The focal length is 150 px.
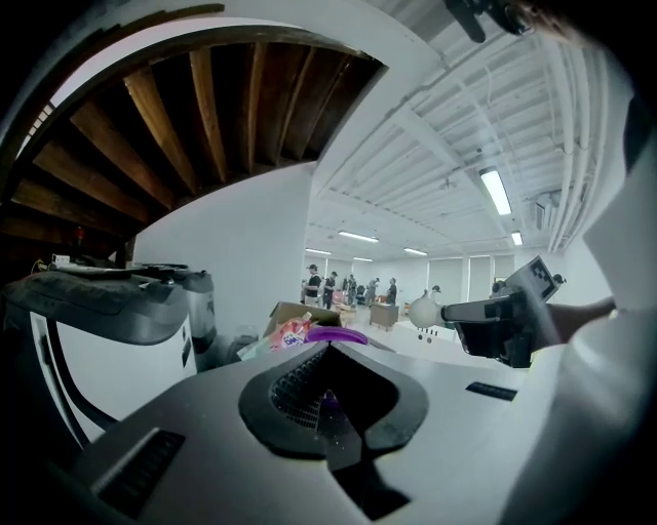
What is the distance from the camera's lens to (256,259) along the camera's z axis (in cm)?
144.6

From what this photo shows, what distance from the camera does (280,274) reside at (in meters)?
1.57

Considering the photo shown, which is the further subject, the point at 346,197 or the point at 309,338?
the point at 346,197

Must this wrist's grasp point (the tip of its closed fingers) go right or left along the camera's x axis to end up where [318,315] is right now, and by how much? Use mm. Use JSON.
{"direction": "left", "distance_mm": 77}

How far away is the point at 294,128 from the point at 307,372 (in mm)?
1636

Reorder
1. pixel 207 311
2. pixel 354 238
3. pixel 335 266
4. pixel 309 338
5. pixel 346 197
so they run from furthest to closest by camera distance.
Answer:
pixel 335 266
pixel 354 238
pixel 346 197
pixel 207 311
pixel 309 338

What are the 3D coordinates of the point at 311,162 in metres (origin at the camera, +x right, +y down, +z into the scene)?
(-0.185, -1.220, 1.666)

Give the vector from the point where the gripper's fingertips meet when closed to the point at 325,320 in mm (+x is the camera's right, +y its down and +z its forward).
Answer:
(-17, 434, 1177)

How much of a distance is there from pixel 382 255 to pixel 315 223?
309.9 centimetres

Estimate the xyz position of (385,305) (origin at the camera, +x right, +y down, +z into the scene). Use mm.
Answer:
(1657, 1173, 4170)

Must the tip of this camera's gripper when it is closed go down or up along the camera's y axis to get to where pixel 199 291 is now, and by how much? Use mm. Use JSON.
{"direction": "down", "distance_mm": 126}

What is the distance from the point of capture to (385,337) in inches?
136.78

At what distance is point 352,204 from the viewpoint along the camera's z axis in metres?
2.64

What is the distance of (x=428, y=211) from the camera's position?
105.12 inches

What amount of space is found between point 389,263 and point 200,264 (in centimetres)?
603.5

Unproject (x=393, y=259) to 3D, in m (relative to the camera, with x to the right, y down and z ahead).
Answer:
(2.649, -0.155, 5.884)

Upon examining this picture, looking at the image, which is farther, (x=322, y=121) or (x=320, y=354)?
(x=322, y=121)

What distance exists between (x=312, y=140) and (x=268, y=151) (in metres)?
0.50

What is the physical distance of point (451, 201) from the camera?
214.5 cm

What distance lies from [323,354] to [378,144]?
1975mm

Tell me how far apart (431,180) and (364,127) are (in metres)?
1.41

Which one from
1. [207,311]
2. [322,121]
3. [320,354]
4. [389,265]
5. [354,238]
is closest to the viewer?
[320,354]

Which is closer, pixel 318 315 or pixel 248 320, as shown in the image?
pixel 318 315

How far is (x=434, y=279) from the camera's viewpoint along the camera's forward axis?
16.783ft

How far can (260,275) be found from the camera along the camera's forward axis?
1.47 m

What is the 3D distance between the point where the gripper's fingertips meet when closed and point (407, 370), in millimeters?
59

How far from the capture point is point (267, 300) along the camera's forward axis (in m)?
1.50
